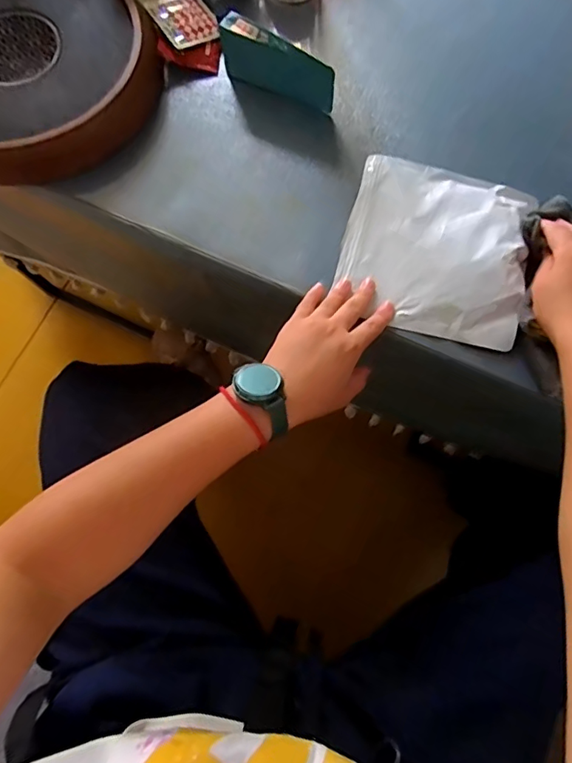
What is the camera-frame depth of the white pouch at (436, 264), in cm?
47.3
